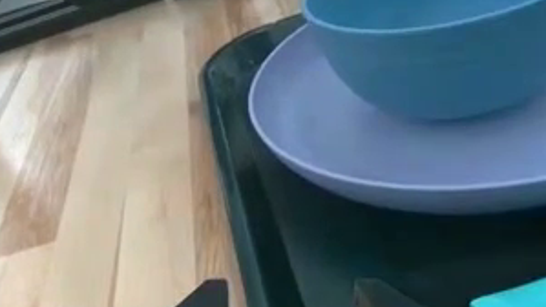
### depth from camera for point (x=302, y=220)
roughly 30.3 centimetres

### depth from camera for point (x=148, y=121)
roughly 44.3 centimetres

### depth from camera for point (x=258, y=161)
roughly 35.4 centimetres

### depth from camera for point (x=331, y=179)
roughly 26.4 centimetres

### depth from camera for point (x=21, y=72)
roughly 61.7 centimetres

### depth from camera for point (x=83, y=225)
roughly 35.4 centimetres

